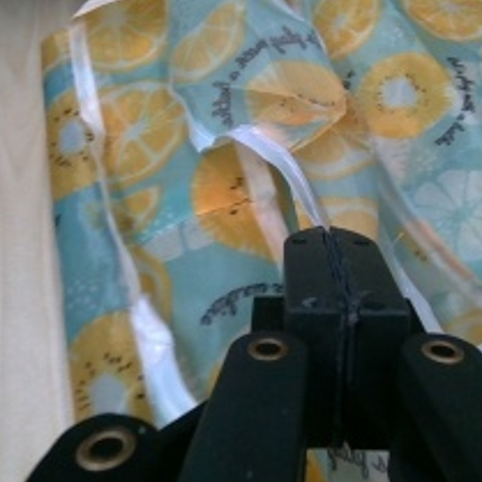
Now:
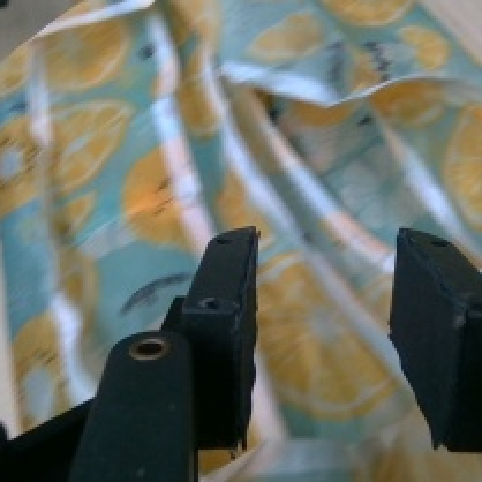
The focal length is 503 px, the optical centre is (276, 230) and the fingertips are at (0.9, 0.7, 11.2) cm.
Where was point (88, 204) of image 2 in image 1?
[152, 199]
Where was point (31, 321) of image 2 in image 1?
[96, 321]
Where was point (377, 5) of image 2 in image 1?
[459, 19]
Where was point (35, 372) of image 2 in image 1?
[104, 379]
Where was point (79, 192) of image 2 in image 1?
[140, 185]
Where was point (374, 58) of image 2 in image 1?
[456, 76]
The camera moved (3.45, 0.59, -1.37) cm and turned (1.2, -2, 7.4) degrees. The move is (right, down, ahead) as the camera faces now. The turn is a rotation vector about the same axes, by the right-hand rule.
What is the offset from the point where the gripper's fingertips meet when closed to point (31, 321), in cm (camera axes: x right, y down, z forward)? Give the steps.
Match in image 1: (96, 321)
Lens distortion: small
Without the rotation = (96, 321) rotated by (-1.2, 2, -7.4) degrees = (129, 352)
Shift in x = 129 - 31 = 98 px
Pixels from centre = 129 - 276 = -147 px
Depth = (focal length × move right - pixels from centre × move ahead) / shift = (503 × 3.45 - (-147) × (-1.37)) / 98 = (1735.35 - 201.39) / 98 = 1533.96 / 98 = 15.7 cm
Right of the camera = (x - centre x) × depth / focal length = (31 - 276) × 15.7 / 503 = -7.6 cm
Down from the camera = (y - centre y) × depth / focal length = (321 - 230) × 15.7 / 503 = 2.8 cm
From the fingertips = (right, down, depth) - fingertips = (-7.6, 2.8, 15.7) - (0.9, 0.7, 11.2) = (-8.5, 2.1, 4.5) cm
Between the fingers? no
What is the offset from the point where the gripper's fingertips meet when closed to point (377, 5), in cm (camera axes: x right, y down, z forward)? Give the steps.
Match in image 1: (459, 19)
Lens distortion: small
Without the rotation = (459, 19) rotated by (-1.2, 2, -7.4) degrees = (449, 6)
Shift in x = 449 - 377 = 72 px
Pixels from centre = 449 - 276 = 173 px
Depth = (focal length × move right - pixels from centre × move ahead) / shift = (503 × 3.45 - 173 × (-1.37)) / 72 = (1735.35 - (-237.01)) / 72 = 1972.36 / 72 = 27.4 cm
Right of the camera = (x - centre x) × depth / focal length = (377 - 276) × 27.4 / 503 = 5.5 cm
Down from the camera = (y - centre y) × depth / focal length = (5 - 230) × 27.4 / 503 = -12.3 cm
From the fingertips = (right, down, depth) - fingertips = (5.5, -12.3, 27.4) - (0.9, 0.7, 11.2) = (4.6, -13.0, 16.2) cm
Between the fingers? no
